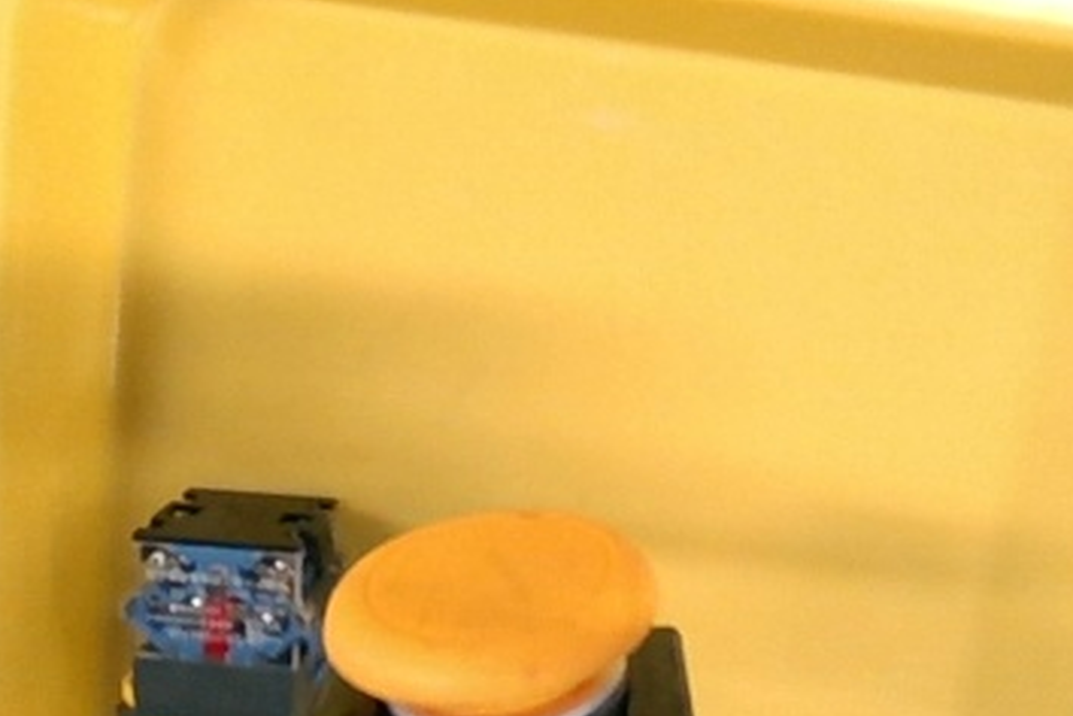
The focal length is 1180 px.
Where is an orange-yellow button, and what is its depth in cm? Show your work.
Location: (480, 623)
Edges: (325, 620), (650, 620)
Span in pixels = 650 − 325 = 325 px
True span ≈ 3.7 cm
Depth = focal length × true span / span in pixels = 1180 × 3.7 / 325 = 13.4 cm
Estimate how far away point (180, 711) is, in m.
0.225
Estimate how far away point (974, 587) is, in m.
0.248
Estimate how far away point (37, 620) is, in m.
0.238
